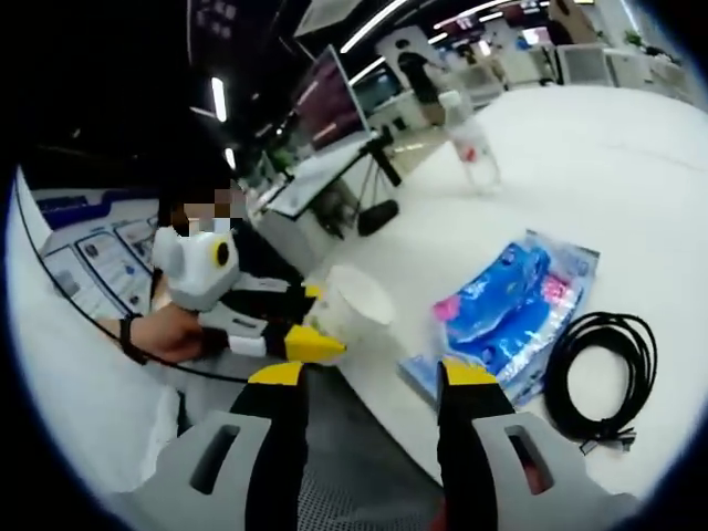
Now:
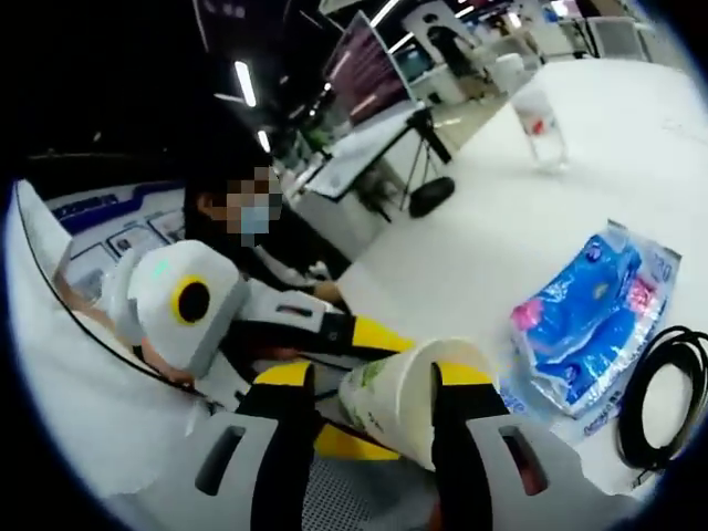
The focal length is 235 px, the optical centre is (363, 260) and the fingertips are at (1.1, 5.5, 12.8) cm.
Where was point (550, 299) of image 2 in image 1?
[468, 296]
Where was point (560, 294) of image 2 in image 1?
[477, 292]
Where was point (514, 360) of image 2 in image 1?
[434, 344]
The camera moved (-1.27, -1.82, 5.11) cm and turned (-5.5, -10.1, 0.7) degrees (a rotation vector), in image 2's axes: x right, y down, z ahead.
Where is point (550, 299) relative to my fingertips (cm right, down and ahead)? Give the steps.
Same point in image 1: (468, 296)
Lens distortion: too large to triangulate
Estimated depth ≈ 14.8 cm
Right of the camera ≈ 15.5 cm
Down from the camera ≈ 3.3 cm
Offset = (right, down, depth) − fingertips = (15.5, 3.3, 14.8) − (1.1, 5.5, 12.8) = (14.4, -2.2, 2.0) cm
Would the fingertips close on that exact spot? no
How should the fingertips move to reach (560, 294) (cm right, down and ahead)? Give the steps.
Same point in image 1: (477, 292)
Lens distortion: too large to triangulate
Estimated depth ≈ 14.2 cm
Right of the camera ≈ 16.2 cm
Down from the camera ≈ 2.9 cm
Offset = (right, down, depth) − fingertips = (16.2, 2.9, 14.2) − (1.1, 5.5, 12.8) = (15.1, -2.6, 1.4) cm
Would the fingertips close on that exact spot? no
